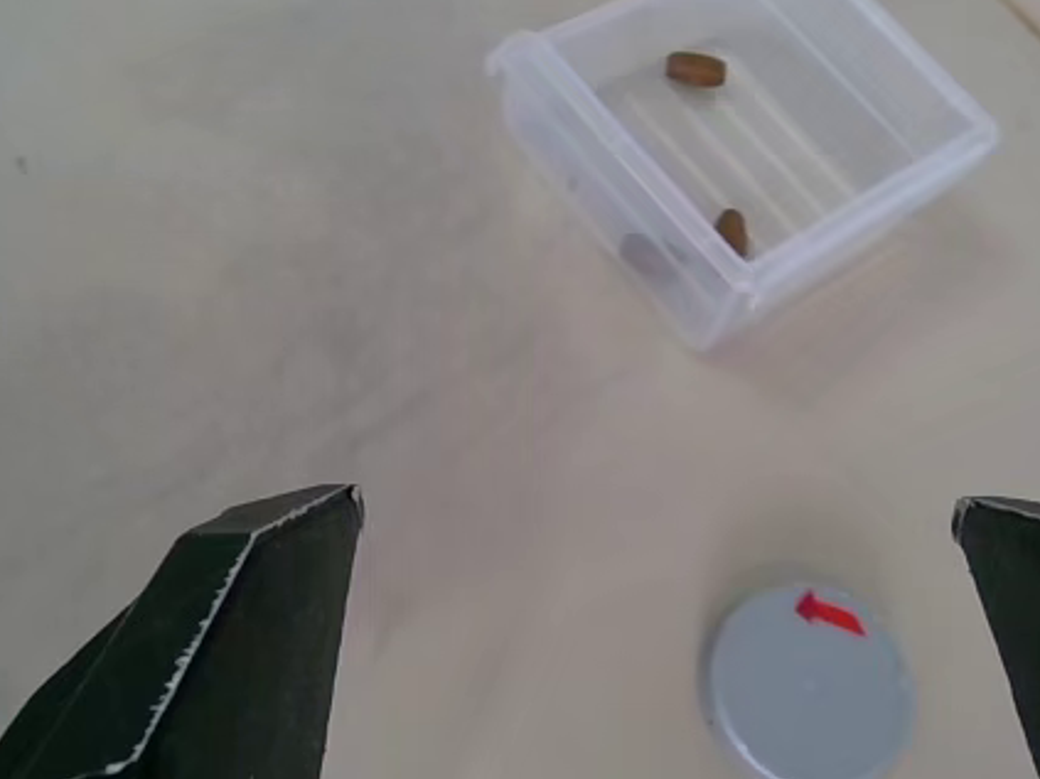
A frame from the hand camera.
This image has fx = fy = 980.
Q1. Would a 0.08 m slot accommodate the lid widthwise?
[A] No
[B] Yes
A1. [B] Yes

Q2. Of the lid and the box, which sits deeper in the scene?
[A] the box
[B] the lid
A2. [A] the box

